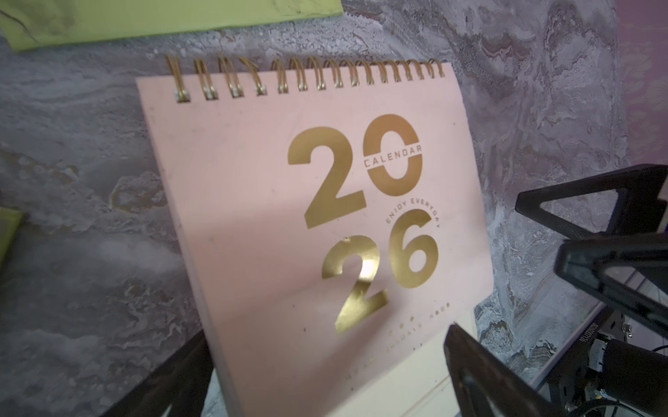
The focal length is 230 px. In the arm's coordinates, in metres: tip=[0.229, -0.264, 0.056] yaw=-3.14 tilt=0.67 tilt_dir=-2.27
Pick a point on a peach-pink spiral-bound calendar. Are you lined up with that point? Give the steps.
Peach-pink spiral-bound calendar: pixel (316, 162)
Going straight down, the gripper lands at: (331, 337)
Error right in the picture ≈ -0.008 m
Error up in the picture ≈ 0.066 m
Picture right, in the arm's axes = (cos(yaw), sin(yaw)) = (cos(-3.14), sin(-3.14)) = (-1.000, -0.002)
Picture up, in the arm's axes = (-sin(yaw), cos(yaw)) = (0.002, -1.000)
Move = error right * picture right + error up * picture up = -0.008 * (-1.000, -0.002) + 0.066 * (0.002, -1.000) = (0.008, -0.066) m
Goal = tip + move = (0.229, -0.264) + (0.008, -0.066) = (0.237, -0.330) m
Length of the move = sqrt(0.008^2 + (-0.066)^2) = 0.066 m
Lined up (within 0.02 m)? 0.066 >= 0.02, so no
